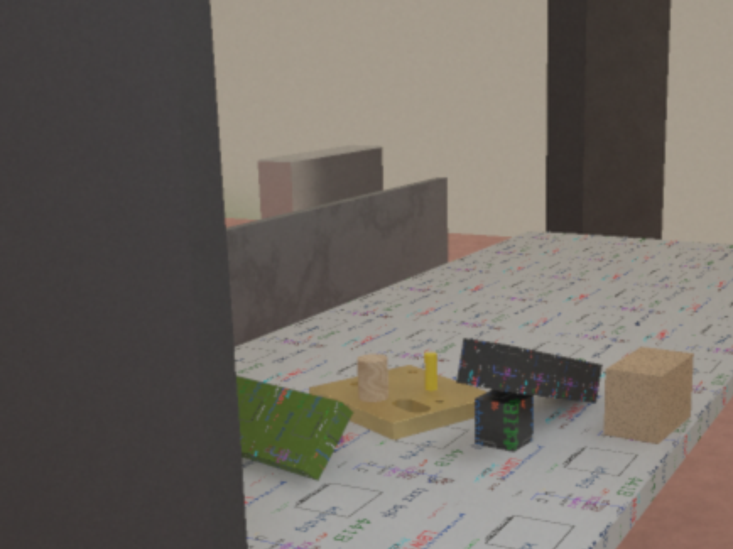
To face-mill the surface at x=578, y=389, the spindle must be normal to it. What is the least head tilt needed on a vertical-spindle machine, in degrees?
90

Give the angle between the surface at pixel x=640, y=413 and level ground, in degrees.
90

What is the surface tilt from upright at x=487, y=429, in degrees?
0

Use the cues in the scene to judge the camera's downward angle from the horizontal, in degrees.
11

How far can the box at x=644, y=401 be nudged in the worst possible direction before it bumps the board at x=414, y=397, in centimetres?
12.7

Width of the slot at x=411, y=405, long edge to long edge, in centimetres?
2.6

